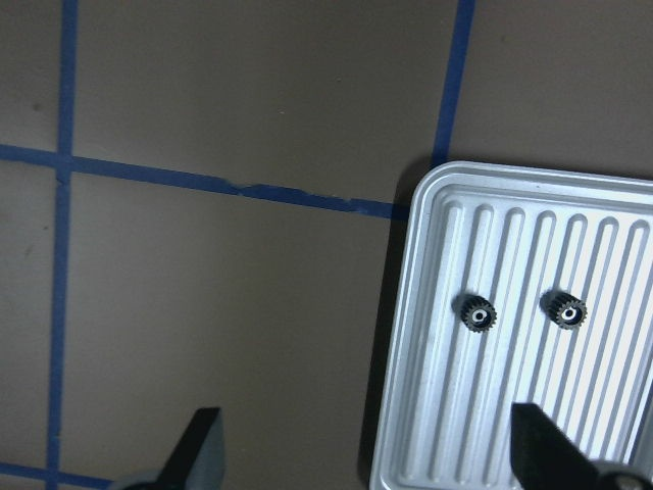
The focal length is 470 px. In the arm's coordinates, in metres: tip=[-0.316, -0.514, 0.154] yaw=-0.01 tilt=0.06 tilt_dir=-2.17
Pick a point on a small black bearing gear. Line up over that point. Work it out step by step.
Small black bearing gear: pixel (476, 311)
Where the gripper would land: (354, 293)
Error right in the image ≈ 0.078 m
Error up in the image ≈ -0.010 m
Image right, in the arm's axes = (cos(yaw), sin(yaw)) = (cos(-0.01), sin(-0.01)) = (1.000, -0.010)
Image up, in the arm's axes = (-sin(yaw), cos(yaw)) = (0.010, 1.000)
Move = error right × image right + error up × image up = 0.078 × (1.000, -0.010) + (-0.010) × (0.010, 1.000) = (0.078, -0.011) m
New position = tip + move = (-0.316, -0.514) + (0.078, -0.011) = (-0.238, -0.525) m
Distance to move = √(0.078² + (-0.011)²) = 0.079 m
Lined up to begin with (within 0.02 m)? 0.079 ≥ 0.02, so no
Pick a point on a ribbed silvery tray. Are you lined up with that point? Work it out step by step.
Ribbed silvery tray: pixel (508, 235)
Where the gripper would land: (354, 293)
Error right in the image ≈ 0.100 m
Error up in the image ≈ 0.038 m
Image right, in the arm's axes = (cos(yaw), sin(yaw)) = (cos(-0.01), sin(-0.01)) = (1.000, -0.010)
Image up, in the arm's axes = (-sin(yaw), cos(yaw)) = (0.010, 1.000)
Move = error right × image right + error up × image up = 0.100 × (1.000, -0.010) + 0.038 × (0.010, 1.000) = (0.100, 0.037) m
New position = tip + move = (-0.316, -0.514) + (0.100, 0.037) = (-0.216, -0.477) m
Distance to move = √(0.100² + 0.037²) = 0.107 m
Lined up (within 0.02 m)? 0.107 ≥ 0.02, so no
